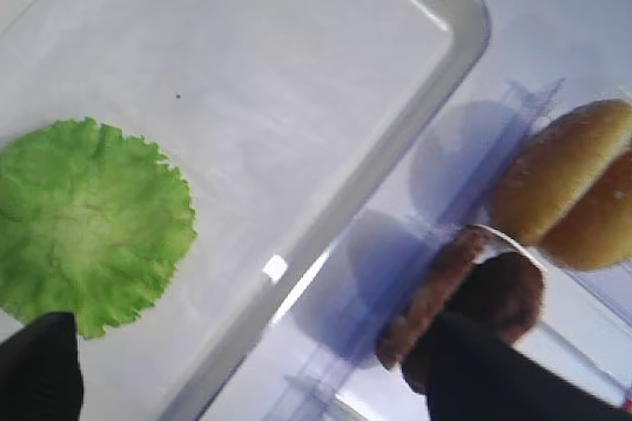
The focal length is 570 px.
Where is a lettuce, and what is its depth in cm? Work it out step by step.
Position in the image: (80, 221)
Edge pixels: (8, 144), (147, 306)
Span in pixels = sqrt((147 - 8)^2 + (306 - 144)^2) = 213 px
Physical span ≈ 11.2 cm
Depth = focal length * physical span / span in pixels = 570 * 11.2 / 213 = 30.0 cm
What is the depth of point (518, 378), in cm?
9.0
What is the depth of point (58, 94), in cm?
32.6
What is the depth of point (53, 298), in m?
0.300
